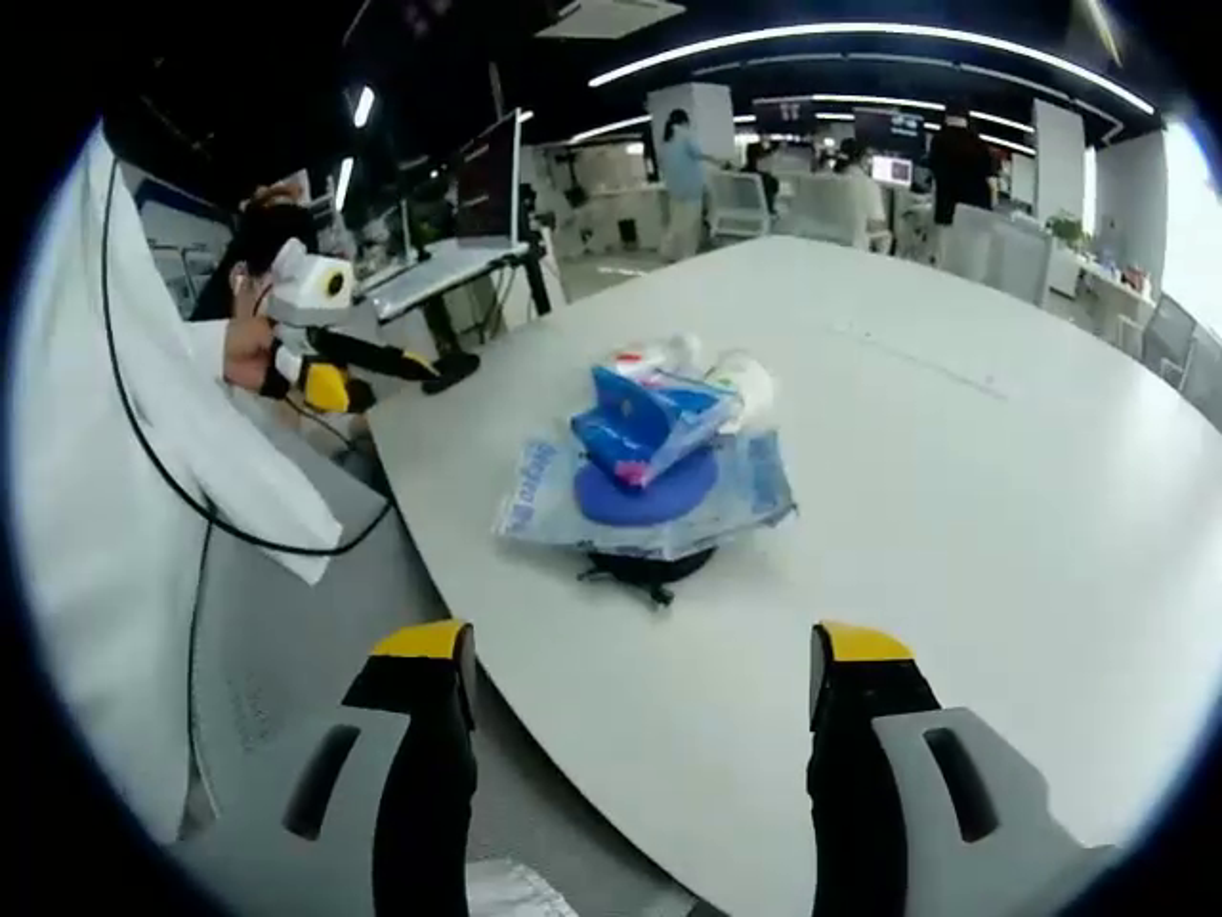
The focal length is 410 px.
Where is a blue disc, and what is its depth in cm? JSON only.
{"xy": [608, 505], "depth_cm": 28.5}
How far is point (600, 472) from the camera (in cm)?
31.6
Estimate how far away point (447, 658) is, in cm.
8.2
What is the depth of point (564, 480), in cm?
33.1
